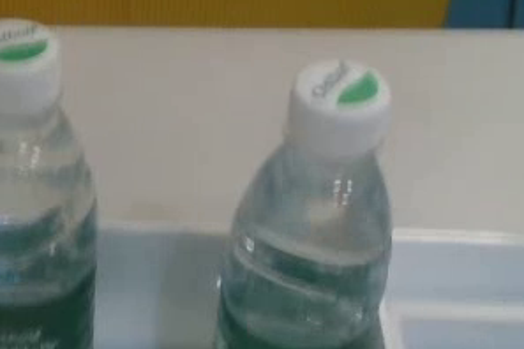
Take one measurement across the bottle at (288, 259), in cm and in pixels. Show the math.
Real span ≈ 5.6 cm
Endpoints: (228, 251), (385, 274)
Span in the image = sqrt((385 - 228)^2 + (274 - 251)^2) = 159 px
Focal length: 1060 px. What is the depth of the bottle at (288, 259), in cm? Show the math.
Distance = focal length * real span / span in the image = 1060 * 5.6 / 159 = 37.3 cm
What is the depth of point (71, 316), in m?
0.415
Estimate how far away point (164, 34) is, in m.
0.718
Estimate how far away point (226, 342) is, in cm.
40.9
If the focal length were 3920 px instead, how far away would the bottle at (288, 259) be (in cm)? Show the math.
Distance = focal length * real span / span in the image = 3920 * 5.6 / 159 = 138.1 cm
